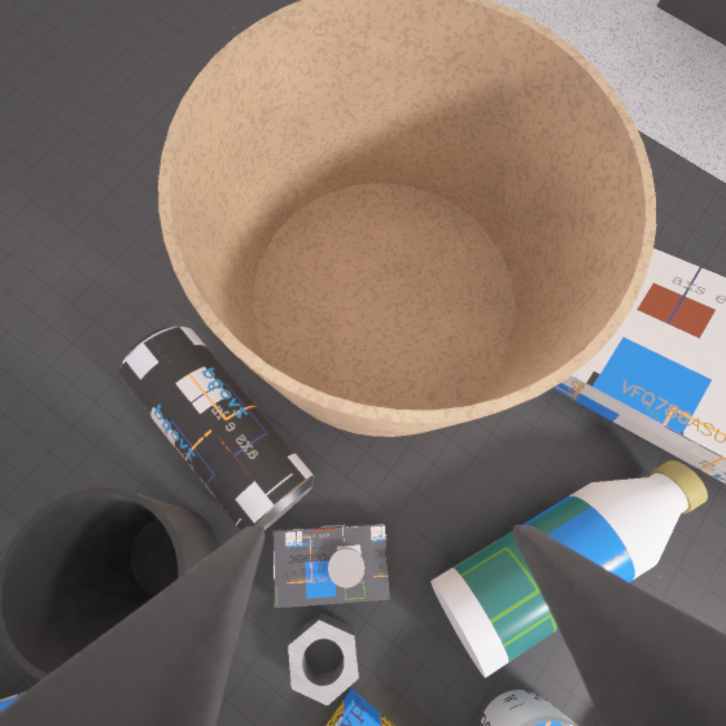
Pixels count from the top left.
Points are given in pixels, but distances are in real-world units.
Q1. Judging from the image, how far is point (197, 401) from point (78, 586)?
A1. 11.2 centimetres.

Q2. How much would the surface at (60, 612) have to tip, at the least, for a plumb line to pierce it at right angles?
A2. 84°.

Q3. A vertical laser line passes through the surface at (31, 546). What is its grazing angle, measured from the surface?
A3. 7°.

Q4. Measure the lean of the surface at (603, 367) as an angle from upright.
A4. 75°.

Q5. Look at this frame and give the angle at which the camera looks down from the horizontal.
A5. 75°.

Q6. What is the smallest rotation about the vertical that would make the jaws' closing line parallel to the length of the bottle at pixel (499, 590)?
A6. 29°.

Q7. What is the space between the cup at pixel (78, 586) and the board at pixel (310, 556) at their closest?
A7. 3.6 centimetres.

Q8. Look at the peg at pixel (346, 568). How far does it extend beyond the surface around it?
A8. 0.6 centimetres.

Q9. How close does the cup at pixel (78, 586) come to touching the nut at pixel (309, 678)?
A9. 6.0 centimetres.

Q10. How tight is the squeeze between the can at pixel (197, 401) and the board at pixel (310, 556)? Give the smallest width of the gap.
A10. 0.4 centimetres.

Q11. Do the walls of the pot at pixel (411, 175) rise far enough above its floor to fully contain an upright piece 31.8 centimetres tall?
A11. No.

